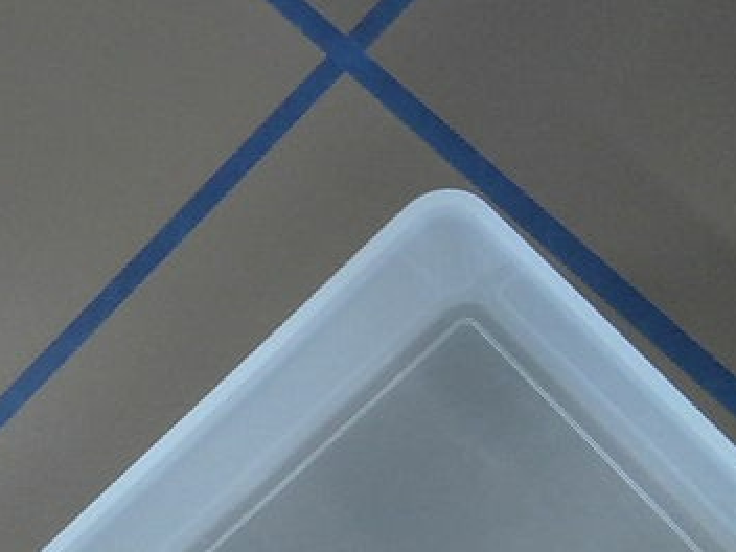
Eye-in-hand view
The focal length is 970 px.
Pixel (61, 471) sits 0.365 metres from the camera.
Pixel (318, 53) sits 0.384 metres from the camera.
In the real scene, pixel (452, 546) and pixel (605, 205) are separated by 0.131 metres, point to point.
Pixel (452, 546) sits 0.339 metres from the camera.
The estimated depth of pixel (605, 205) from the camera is 0.356 metres.
